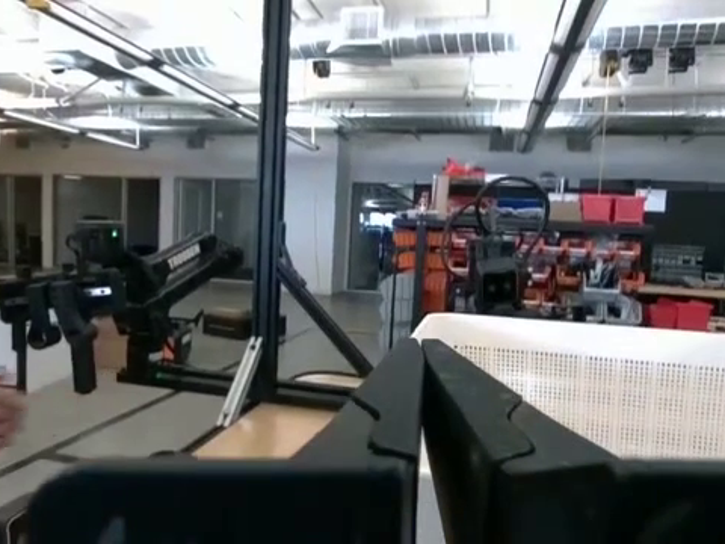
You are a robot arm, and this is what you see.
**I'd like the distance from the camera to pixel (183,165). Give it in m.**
4.77m

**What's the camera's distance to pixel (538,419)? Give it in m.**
0.07m

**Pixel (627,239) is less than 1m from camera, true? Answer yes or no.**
no

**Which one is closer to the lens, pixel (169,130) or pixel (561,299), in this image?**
pixel (561,299)

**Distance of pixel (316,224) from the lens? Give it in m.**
4.86m

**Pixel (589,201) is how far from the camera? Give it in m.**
2.09m

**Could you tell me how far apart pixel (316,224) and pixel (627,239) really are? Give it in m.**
3.22m

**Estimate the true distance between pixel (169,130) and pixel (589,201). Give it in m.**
4.05m

